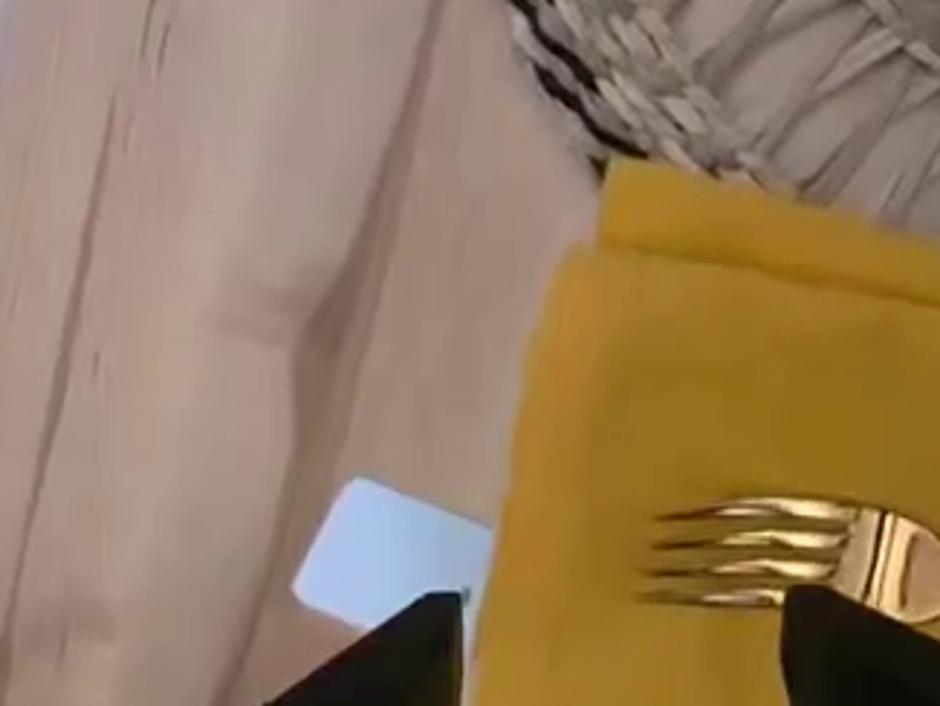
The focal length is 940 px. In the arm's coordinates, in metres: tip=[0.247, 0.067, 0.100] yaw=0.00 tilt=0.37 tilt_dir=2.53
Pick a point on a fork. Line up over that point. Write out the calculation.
Fork: at (753, 545)
Spot straight below the gripper: (729, 497)
Offset right in the image ≈ 0.005 m
Offset up in the image ≈ -0.010 m
Image right, in the arm's axes = (cos(yaw), sin(yaw)) = (cos(0.00), sin(0.00)) = (1.000, 0.000)
Image up, in the arm's axes = (-sin(yaw), cos(yaw)) = (0.000, 1.000)
Move = offset right × image right + offset up × image up = 0.005 × (1.000, 0.000) + (-0.010) × (0.000, 1.000) = (0.005, -0.010) m
Goal = tip + move = (0.247, 0.067) + (0.005, -0.010) = (0.252, 0.057) m
Distance to move = √(0.005² + (-0.010)²) = 0.011 m
Lined up before moving (within 0.02 m)? 0.011 < 0.02, so yes
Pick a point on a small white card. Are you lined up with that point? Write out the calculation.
Small white card: at (400, 548)
Spot straight below the gripper: (729, 497)
Offset right in the image ≈ -0.087 m
Offset up in the image ≈ -0.021 m
Image right, in the arm's axes = (cos(yaw), sin(yaw)) = (cos(0.00), sin(0.00)) = (1.000, 0.000)
Image up, in the arm's axes = (-sin(yaw), cos(yaw)) = (0.000, 1.000)
Move = offset right × image right + offset up × image up = -0.087 × (1.000, 0.000) + (-0.021) × (0.000, 1.000) = (-0.087, -0.021) m
Goal = tip + move = (0.247, 0.067) + (-0.087, -0.021) = (0.160, 0.046) m
Distance to move = √((-0.087)² + (-0.021)²) = 0.089 m
Lined up (within 0.02 m)? 0.089 ≥ 0.02, so no
